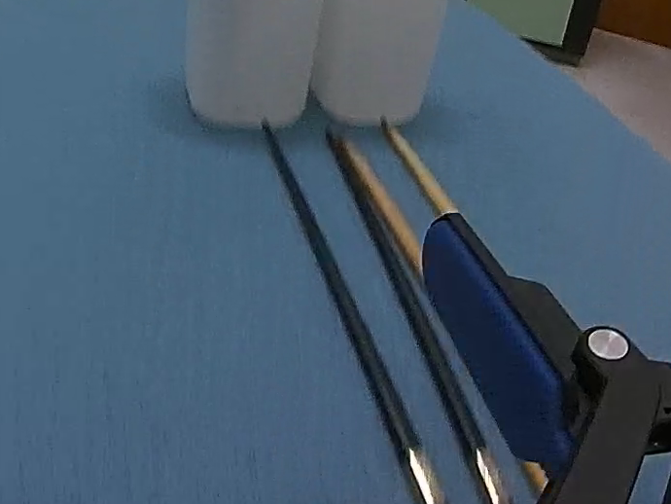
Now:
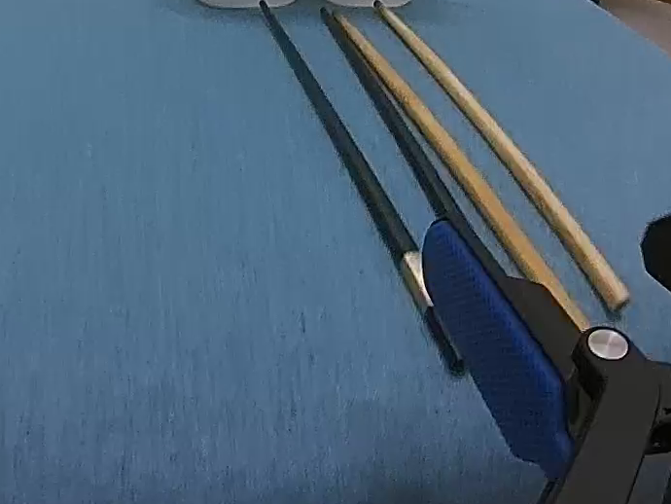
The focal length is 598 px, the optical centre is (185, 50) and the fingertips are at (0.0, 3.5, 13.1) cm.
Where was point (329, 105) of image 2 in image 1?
[333, 261]
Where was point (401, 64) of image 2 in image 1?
[408, 206]
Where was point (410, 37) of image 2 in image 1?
[418, 167]
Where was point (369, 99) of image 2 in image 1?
[376, 255]
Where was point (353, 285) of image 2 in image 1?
[356, 484]
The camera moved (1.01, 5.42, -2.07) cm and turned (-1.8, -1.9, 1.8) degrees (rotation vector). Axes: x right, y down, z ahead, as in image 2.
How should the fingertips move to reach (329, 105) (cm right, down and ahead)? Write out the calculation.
Match in image 1: (333, 261)
Lens distortion: too large to triangulate
Depth by eye: about 24.6 cm
Right of the camera: about 6.1 cm
Down from the camera: about 2.3 cm
From the fingertips = (right, down, depth) - fingertips = (6.1, 2.3, 24.6) - (0.0, 3.5, 13.1) = (6.1, -1.2, 11.5) cm
Is that point where the fingertips would close? no
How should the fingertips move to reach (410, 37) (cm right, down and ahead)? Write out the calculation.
Match in image 1: (418, 167)
Lens distortion: too large to triangulate
Depth by eye: about 30.2 cm
Right of the camera: about 12.0 cm
Down from the camera: about -0.7 cm
From the fingertips = (right, down, depth) - fingertips = (12.0, -0.7, 30.2) - (0.0, 3.5, 13.1) = (12.0, -4.2, 17.1) cm
Is that point where the fingertips would close? no
